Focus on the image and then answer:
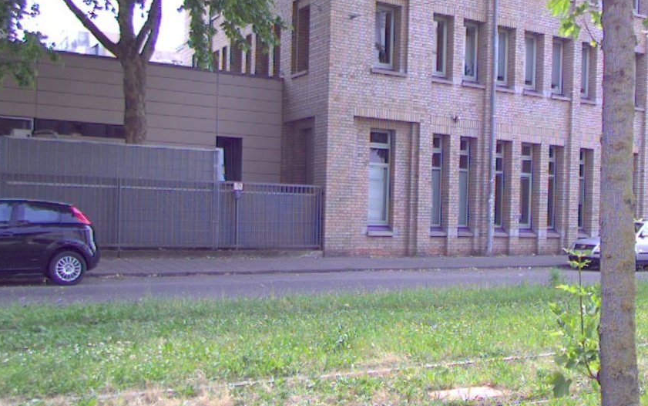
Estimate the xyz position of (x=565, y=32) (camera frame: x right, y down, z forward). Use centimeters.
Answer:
(110, -74, 337)

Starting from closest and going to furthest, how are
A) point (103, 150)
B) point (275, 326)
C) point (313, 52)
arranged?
1. point (275, 326)
2. point (103, 150)
3. point (313, 52)

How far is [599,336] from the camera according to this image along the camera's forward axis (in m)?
8.23

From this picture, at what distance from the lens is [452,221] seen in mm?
23501

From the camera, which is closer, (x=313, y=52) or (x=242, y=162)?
(x=313, y=52)

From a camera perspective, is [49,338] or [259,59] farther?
[259,59]

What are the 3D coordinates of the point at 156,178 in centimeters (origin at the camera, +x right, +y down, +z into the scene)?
(-416, -58, 1940)

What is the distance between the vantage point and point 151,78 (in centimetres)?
2232

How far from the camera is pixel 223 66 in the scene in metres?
28.6

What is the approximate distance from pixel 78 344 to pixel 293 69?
1701 cm

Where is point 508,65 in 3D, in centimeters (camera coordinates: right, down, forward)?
(607, -432, 2459)

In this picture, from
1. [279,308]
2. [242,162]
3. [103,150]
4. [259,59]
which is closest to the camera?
[279,308]

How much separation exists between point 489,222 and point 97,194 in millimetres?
12110

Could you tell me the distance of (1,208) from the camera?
1387 centimetres

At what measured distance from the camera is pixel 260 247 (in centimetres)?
2048

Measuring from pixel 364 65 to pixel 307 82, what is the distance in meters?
1.72

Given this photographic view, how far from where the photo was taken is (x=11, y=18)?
14.0 m

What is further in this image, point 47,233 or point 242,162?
point 242,162

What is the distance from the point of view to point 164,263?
56.0ft

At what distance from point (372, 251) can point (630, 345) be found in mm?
14284

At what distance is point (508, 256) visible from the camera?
21.5 metres

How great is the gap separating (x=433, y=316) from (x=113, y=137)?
1448cm

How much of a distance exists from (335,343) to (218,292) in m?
4.24
